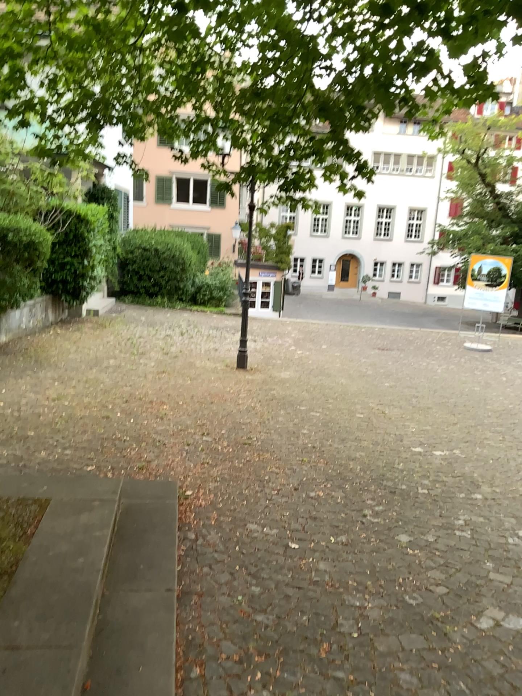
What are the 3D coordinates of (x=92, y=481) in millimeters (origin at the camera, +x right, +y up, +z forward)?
(-996, -794, 3400)

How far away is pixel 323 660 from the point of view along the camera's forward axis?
2395mm

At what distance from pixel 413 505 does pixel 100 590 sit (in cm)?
240

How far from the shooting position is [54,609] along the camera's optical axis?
2199 mm

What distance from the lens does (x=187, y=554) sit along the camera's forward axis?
10.5 feet

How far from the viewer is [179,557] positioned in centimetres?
316

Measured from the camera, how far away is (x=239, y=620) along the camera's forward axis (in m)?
2.63

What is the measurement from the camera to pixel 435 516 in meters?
3.93

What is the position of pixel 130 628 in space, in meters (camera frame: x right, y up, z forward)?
(-0.54, -1.15, 2.36)

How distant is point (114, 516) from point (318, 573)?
3.67 ft

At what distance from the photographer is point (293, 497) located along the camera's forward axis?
4105mm

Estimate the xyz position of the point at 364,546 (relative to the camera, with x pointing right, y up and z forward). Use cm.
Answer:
(60, -119, 342)

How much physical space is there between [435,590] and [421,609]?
0.22 m

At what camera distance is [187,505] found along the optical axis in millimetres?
3811

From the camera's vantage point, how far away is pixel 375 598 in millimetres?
2875
